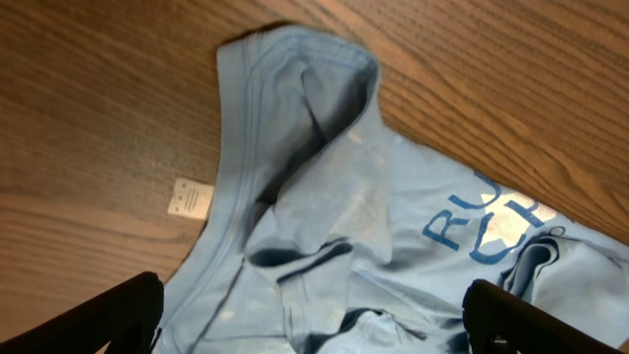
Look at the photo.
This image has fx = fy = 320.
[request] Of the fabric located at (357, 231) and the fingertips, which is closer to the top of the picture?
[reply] the fabric located at (357, 231)
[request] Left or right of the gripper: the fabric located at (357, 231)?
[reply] right
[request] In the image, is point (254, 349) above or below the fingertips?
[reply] below
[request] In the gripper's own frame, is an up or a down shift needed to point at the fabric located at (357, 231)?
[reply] down
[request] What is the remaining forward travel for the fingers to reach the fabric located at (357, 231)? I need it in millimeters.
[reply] 99 mm
